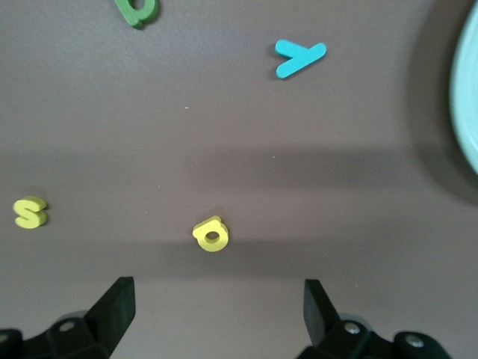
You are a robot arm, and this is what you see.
Would a move to the left bring the gripper in line with the blue plate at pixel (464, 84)? True or false?
False
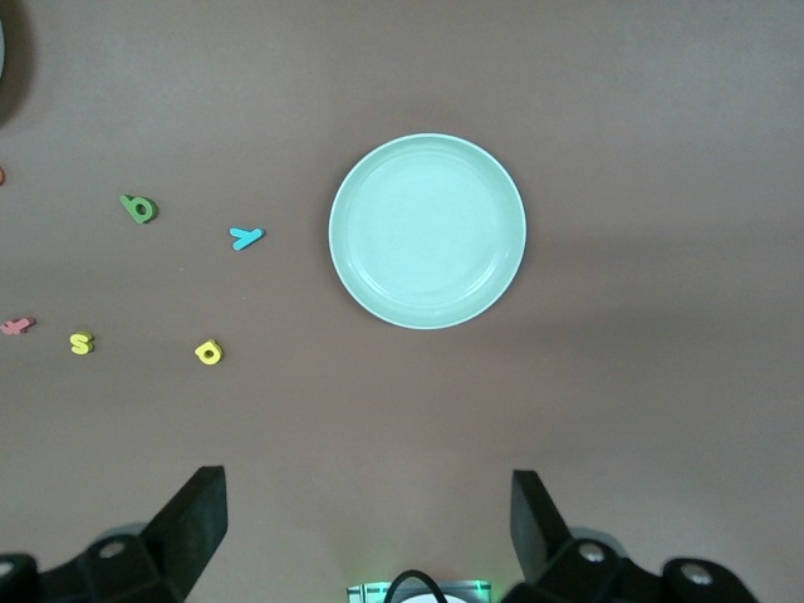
Would a move to the left bring the gripper in line with the blue plate at pixel (429, 216)? True or false?
False
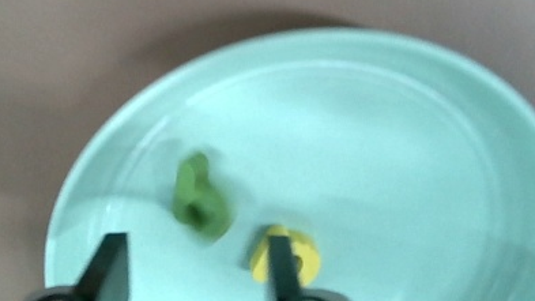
Would a move to the left bring the gripper in line with the green plate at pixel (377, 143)? True or false?
False
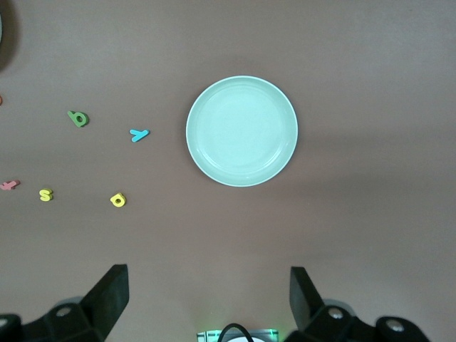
Would a move to the left bring the gripper in line with the blue plate at pixel (243, 124)? True or false?
False
